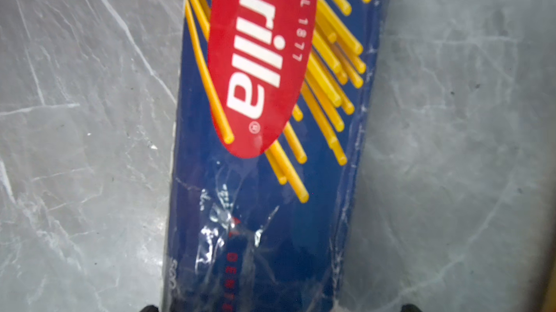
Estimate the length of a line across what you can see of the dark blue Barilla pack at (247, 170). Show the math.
Actual span: about 5.9 cm
Edges: (173, 163), (355, 181)
Span in pixels = sqrt((355 - 173)^2 + (181 - 163)^2) = 183 px
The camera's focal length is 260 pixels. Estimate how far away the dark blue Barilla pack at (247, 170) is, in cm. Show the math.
Distance from the camera = focal length * actual span / span in pixels = 260 * 5.9 / 183 = 8.4 cm
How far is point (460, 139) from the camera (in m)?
0.11
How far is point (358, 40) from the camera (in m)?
0.08
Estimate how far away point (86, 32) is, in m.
0.13
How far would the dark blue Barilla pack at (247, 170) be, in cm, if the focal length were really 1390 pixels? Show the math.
Distance from the camera = focal length * actual span / span in pixels = 1390 * 5.9 / 183 = 44.8 cm
